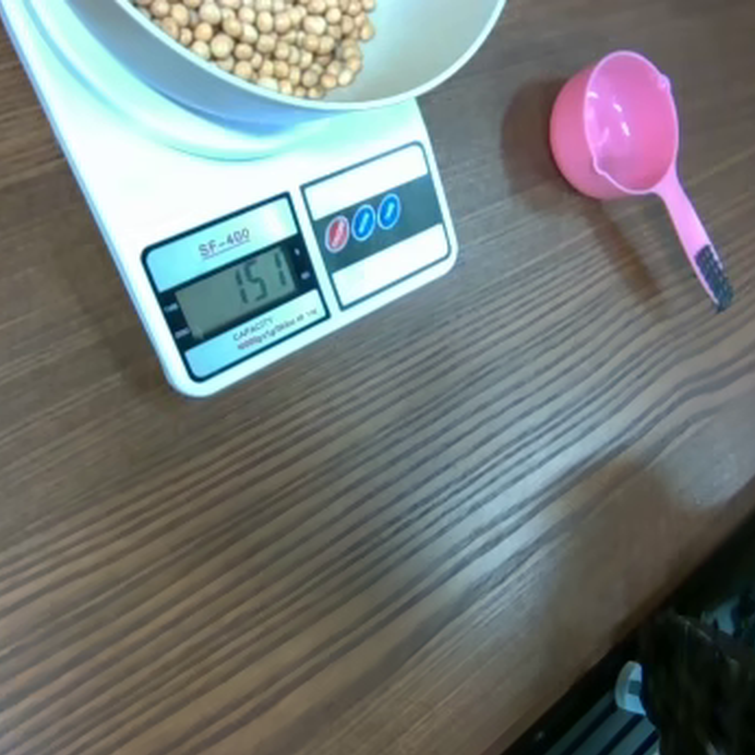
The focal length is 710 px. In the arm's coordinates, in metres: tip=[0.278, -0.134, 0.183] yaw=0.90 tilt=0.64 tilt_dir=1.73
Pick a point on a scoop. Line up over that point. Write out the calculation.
Scoop: at (614, 132)
Going straight down, the gripper lands at: (97, 481)
Gap right in the picture ≈ 0.271 m
Gap up in the picture ≈ 0.181 m
Picture right, in the arm's axes = (cos(yaw), sin(yaw)) = (cos(0.90), sin(0.90)) = (0.622, 0.783)
Picture up, in the arm's axes = (-sin(yaw), cos(yaw)) = (-0.783, 0.622)
Move = gap right × picture right + gap up × picture up = 0.271 × (0.622, 0.783) + 0.181 × (-0.783, 0.622) = (0.027, 0.325) m
Goal = tip + move = (0.278, -0.134) + (0.027, 0.325) = (0.305, 0.191) m
Length of the move = √(0.027² + 0.325²) = 0.326 m
Lined up before the move (within 0.02 m)? 0.326 ≥ 0.02, so no
